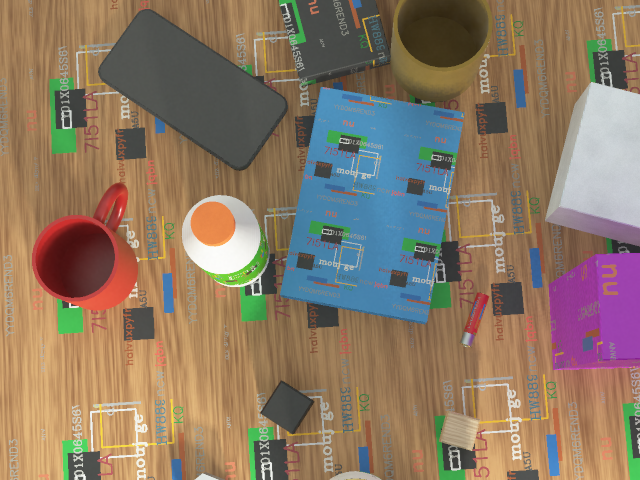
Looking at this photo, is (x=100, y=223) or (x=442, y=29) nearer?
(x=100, y=223)

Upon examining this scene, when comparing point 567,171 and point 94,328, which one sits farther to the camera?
point 94,328

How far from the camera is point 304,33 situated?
1000 millimetres

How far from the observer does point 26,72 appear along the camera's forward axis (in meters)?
1.029

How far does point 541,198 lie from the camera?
1002mm

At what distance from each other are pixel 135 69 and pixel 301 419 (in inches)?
12.71

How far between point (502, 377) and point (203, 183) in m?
0.293

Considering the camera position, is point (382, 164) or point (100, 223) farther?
point (382, 164)

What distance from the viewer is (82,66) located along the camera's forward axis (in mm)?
1029

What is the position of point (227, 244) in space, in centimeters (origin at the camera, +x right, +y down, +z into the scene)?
(-6.5, 0.3, 85.8)

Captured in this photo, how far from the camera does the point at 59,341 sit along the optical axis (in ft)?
3.271

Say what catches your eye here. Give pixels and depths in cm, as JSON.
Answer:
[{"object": "mug", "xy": [87, 256], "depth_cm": 100.2}, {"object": "block", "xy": [459, 430], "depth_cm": 95.3}]

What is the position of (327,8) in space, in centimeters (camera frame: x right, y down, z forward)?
(0.6, -19.1, 100.2)

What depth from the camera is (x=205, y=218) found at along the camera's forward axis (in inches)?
33.04

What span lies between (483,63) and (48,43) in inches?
14.50

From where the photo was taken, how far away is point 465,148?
1.009 meters

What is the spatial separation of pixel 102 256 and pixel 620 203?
1.369 feet

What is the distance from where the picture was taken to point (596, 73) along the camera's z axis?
101.5 centimetres
